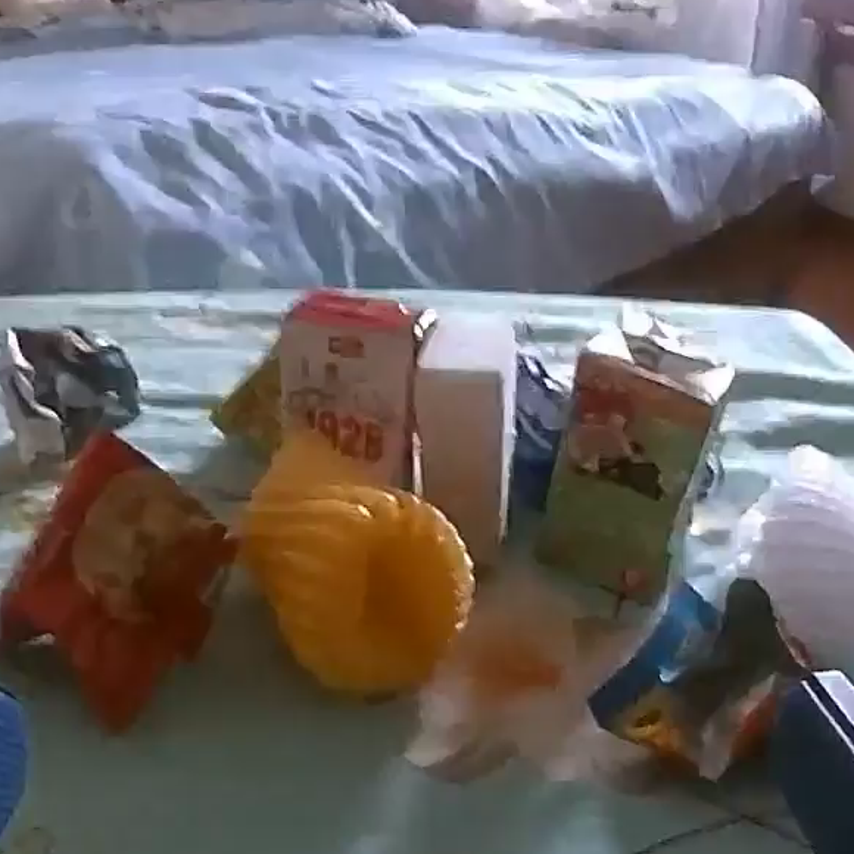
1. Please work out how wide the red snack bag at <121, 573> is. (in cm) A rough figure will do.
6 cm
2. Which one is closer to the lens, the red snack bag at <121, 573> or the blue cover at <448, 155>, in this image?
The red snack bag
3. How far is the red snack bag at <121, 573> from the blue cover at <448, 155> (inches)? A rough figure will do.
27 in
